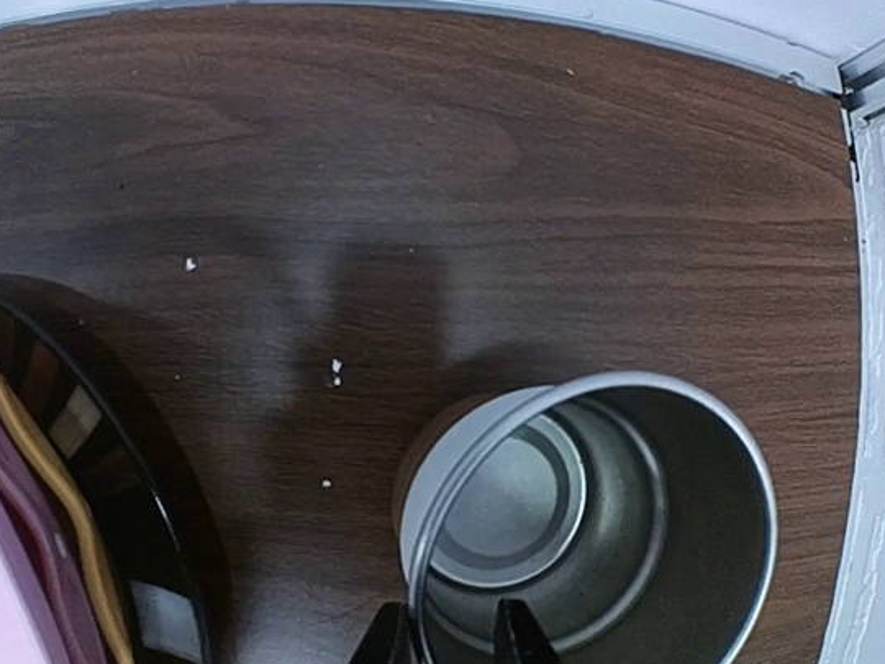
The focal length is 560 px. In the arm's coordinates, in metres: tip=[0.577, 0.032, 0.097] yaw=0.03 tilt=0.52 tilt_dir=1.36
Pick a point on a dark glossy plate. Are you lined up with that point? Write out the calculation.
Dark glossy plate: pixel (135, 479)
Going straight down, the gripper lands at: (419, 522)
Gap right in the picture ≈ -0.081 m
Gap up in the picture ≈ 0.018 m
Picture right, in the arm's axes = (cos(yaw), sin(yaw)) = (cos(0.03), sin(0.03)) = (1.000, 0.030)
Picture up, in the arm's axes = (-sin(yaw), cos(yaw)) = (-0.030, 1.000)
Move = gap right × picture right + gap up × picture up = -0.081 × (1.000, 0.030) + 0.018 × (-0.030, 1.000) = (-0.082, 0.016) m
Goal = tip + move = (0.577, 0.032) + (-0.082, 0.016) = (0.495, 0.048) m
Distance to move = √((-0.082)² + 0.016²) = 0.084 m
Lined up (within 0.02 m)? 0.084 ≥ 0.02, so no
